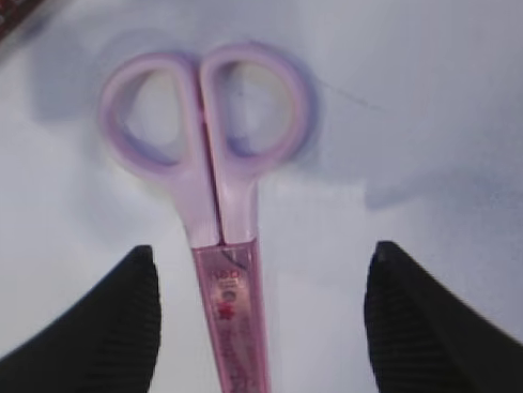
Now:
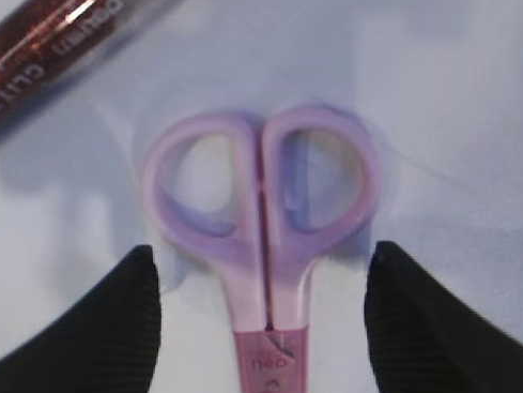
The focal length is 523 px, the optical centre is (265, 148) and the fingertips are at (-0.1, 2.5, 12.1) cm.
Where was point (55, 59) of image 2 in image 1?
[12, 8]
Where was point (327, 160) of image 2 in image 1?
[260, 90]
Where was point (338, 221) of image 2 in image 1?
[274, 146]
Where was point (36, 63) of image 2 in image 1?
out of view
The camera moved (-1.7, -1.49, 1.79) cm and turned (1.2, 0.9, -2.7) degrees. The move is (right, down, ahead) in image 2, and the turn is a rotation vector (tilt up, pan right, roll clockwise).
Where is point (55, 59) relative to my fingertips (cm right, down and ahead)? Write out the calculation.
In image 1: (12, 8)
Lens distortion: small
With the camera's turn undone = (12, 8) rotated by (-1.2, -0.9, 2.7) degrees = (10, 7)
Disparity in y = 7 − 59 = -52 px
Pixels from centre = 7 − 148 = -141 px
Depth = (focal length × move down − pixels from centre × move ahead) / disparity = (523 × (-1.49) − (-141) × 1.79) / (-52) = (-779.27 − (-252.39)) / (-52) = -526.88 / (-52) = 10.1 cm
Right of the camera = (x − centre x) × depth / focal length = (55 − 265) × 10.1 / 523 = -4.1 cm
Down from the camera = (y − centre y) × depth / focal length = (59 − 148) × 10.1 / 523 = -1.7 cm
Offset = (right, down, depth) − fingertips = (-4.1, -1.7, 10.1) − (-0.1, 2.5, 12.1) = (-4.0, -4.2, -2.0) cm
Between the fingers? no
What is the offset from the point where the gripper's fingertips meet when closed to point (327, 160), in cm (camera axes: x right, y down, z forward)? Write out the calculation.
In image 1: (260, 90)
Lens distortion: small
With the camera's turn undone = (260, 90) rotated by (-1.2, -0.9, 2.7) degrees = (254, 101)
Disparity in x = 254 − 327 = -73 px
Pixels from centre = 254 − 265 = -11 px
Depth = (focal length × move right − pixels from centre × move ahead) / disparity = (523 × (-1.7) − (-11) × 1.79) / (-73) = (-889.1 − (-19.69)) / (-73) = -869.41 / (-73) = 11.9 cm
Right of the camera = (x − centre x) × depth / focal length = (327 − 265) × 11.9 / 523 = 1.4 cm
Down from the camera = (y − centre y) × depth / focal length = (160 − 148) × 11.9 / 523 = 0.3 cm
Offset = (right, down, depth) − fingertips = (1.4, 0.3, 11.9) − (-0.1, 2.5, 12.1) = (1.5, -2.2, -0.2) cm
Between the fingers? no
